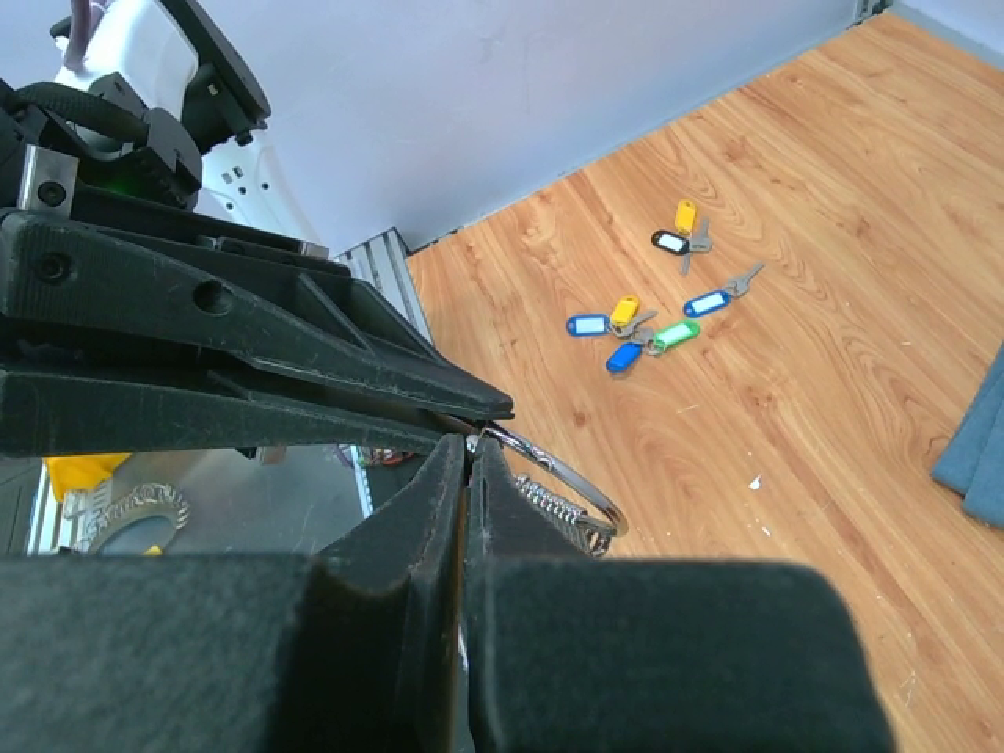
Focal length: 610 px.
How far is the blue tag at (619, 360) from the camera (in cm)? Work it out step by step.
Real size ~ 4.3 cm
Edges: (609, 371), (637, 343)
Apparent size = sqrt((637 - 609)**2 + (371 - 343)**2) = 40 px
Depth = focal length * real size / apparent size = 610 * 4.3 / 40 = 65.6 cm
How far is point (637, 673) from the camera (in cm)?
3.0
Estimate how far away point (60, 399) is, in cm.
14.0
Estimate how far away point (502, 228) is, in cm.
80.5
